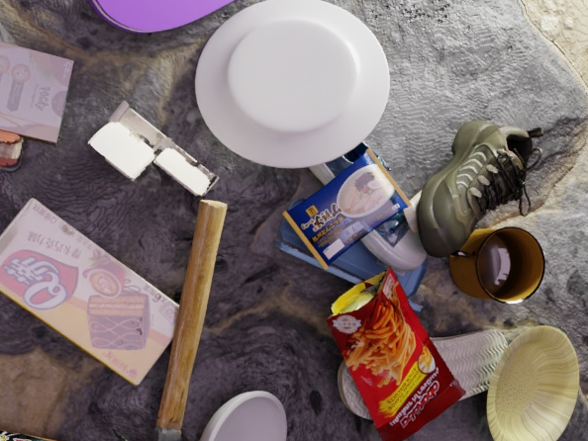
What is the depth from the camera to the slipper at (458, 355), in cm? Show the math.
Opposite edges: (337, 373), (515, 333)
Actual span across the line of sight ≈ 24.4 cm
Apparent span = sqrt((515 - 337)^2 + (373 - 333)^2) = 182 px
Focal length ≈ 910 px
Depth = focal length * actual span / apparent span = 910 * 24.4 / 182 = 122.0 cm
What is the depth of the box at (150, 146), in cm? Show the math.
Opposite edges: (109, 118), (203, 195)
Actual span across the line of sight ≈ 14.1 cm
Apparent span = sqrt((203 - 109)^2 + (195 - 118)^2) = 122 px
Depth = focal length * actual span / apparent span = 910 * 14.1 / 122 = 105.2 cm
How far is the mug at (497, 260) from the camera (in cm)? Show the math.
Opposite edges: (448, 265), (545, 265)
Actual span across the line of sight ≈ 13.0 cm
Apparent span = 545 - 448 = 97 px
Depth = focal length * actual span / apparent span = 910 * 13.0 / 97 = 122.0 cm
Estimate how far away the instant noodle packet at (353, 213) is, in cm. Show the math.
Opposite edges: (298, 236), (388, 169)
Actual span across the line of sight ≈ 13.8 cm
Apparent span = sqrt((388 - 298)^2 + (236 - 169)^2) = 112 px
Depth = focal length * actual span / apparent span = 910 * 13.8 / 112 = 112.1 cm
